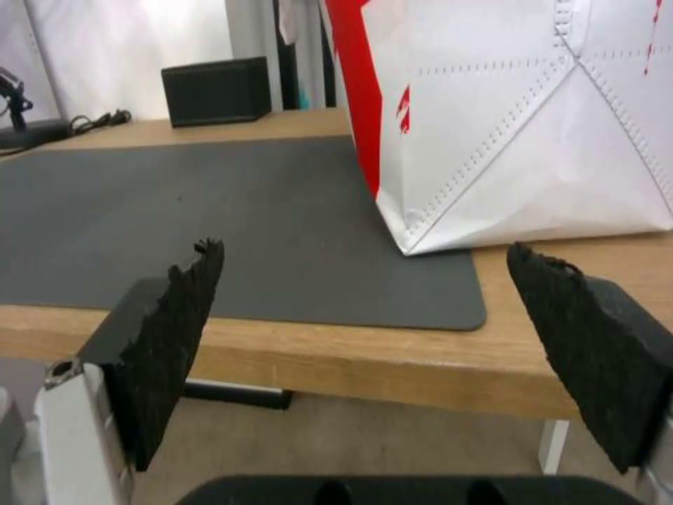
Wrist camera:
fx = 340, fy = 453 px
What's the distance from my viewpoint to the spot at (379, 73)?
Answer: About 8.8 inches.
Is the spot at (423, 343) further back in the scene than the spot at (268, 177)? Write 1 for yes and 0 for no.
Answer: 0
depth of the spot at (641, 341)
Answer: About 3.0 inches.
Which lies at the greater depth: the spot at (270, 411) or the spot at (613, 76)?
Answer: The spot at (270, 411).
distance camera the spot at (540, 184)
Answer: About 9.0 inches.
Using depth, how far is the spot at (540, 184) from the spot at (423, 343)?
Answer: About 4.9 inches.
